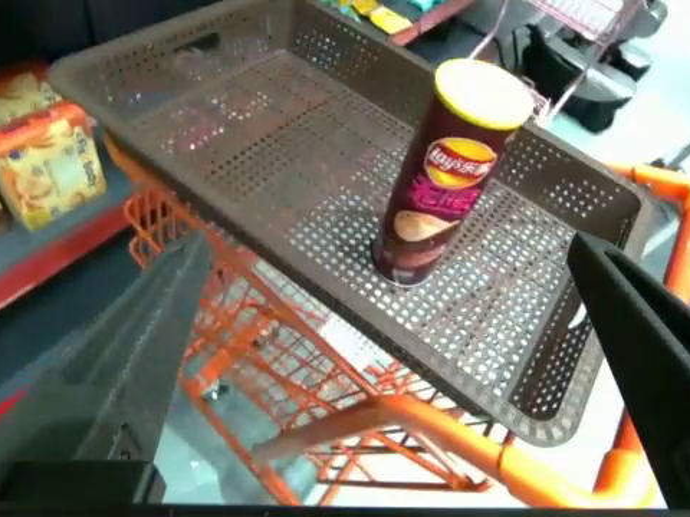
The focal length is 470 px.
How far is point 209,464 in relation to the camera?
3.105ft

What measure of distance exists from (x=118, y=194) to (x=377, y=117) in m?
0.463

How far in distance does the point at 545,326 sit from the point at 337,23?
43.5cm

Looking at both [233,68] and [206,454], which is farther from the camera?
[206,454]

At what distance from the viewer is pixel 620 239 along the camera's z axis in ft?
1.598

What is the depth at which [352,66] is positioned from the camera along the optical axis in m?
0.592

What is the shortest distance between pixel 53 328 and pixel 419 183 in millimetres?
866

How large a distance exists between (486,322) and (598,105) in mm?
2163

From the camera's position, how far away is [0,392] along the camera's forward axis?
0.882 m

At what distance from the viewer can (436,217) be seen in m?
0.384

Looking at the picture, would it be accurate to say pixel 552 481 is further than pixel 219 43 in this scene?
No

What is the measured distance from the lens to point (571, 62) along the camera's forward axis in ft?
6.642

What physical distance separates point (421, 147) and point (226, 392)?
0.792 m

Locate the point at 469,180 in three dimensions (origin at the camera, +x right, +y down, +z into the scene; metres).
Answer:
(0.091, -0.059, 0.346)

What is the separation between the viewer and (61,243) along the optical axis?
2.318ft

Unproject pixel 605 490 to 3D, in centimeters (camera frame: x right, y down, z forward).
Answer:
(16.6, 14.8, 29.1)

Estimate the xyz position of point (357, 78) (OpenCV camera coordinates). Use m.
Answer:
(0.013, -0.233, 0.597)

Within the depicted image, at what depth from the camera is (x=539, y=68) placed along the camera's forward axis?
215.8cm

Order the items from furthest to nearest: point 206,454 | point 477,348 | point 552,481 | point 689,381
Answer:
point 206,454 > point 477,348 > point 552,481 > point 689,381

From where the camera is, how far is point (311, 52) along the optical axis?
623mm

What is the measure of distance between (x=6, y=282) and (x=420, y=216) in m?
0.617

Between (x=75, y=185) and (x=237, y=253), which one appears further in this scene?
(x=75, y=185)

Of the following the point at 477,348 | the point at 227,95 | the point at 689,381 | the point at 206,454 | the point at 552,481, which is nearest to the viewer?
the point at 689,381
